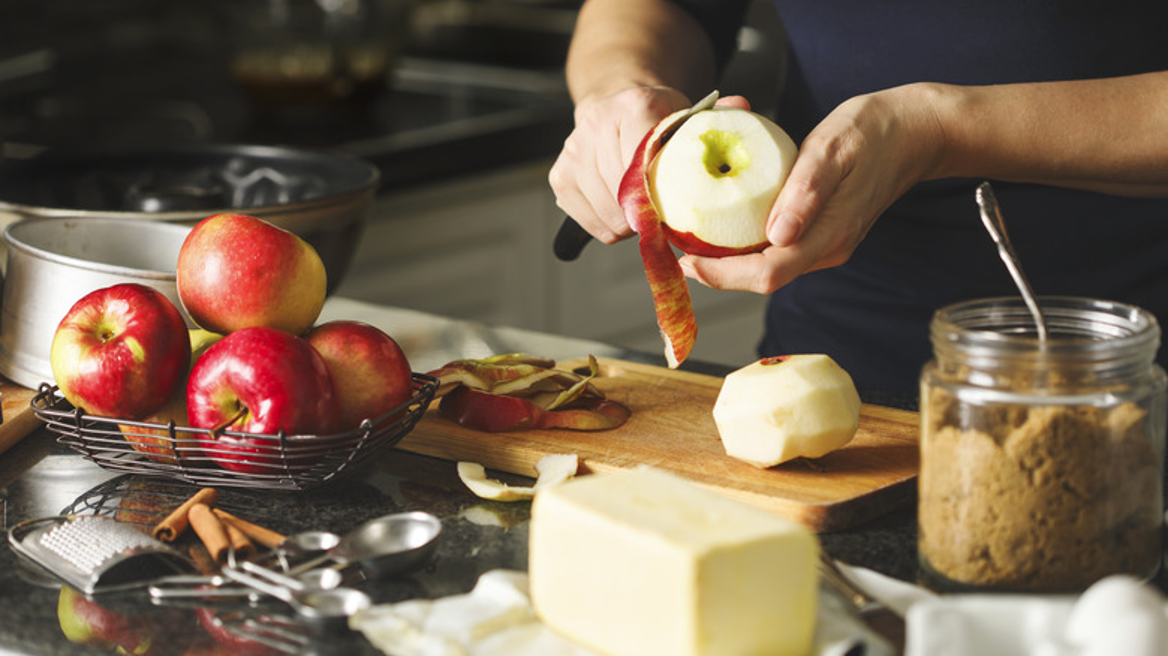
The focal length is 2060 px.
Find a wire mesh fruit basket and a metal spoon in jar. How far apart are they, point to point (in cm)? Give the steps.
Wire mesh fruit basket: at (229, 445), depth ≈ 104.1 cm
Metal spoon in jar: at (1008, 253), depth ≈ 96.8 cm
Gap across the image ≈ 39.1 cm
Depth gap = 104.1 - 96.8 = 7.3 cm
Distance = √(gap across the image² + depth gap²) = √(39.1² + 7.3²) = 39.8 cm
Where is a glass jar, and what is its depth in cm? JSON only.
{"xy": [1041, 445], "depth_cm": 90.5}
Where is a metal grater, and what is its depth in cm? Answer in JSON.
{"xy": [96, 551], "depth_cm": 97.5}
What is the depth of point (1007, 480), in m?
0.910
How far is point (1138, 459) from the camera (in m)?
0.918
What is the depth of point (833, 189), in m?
1.068
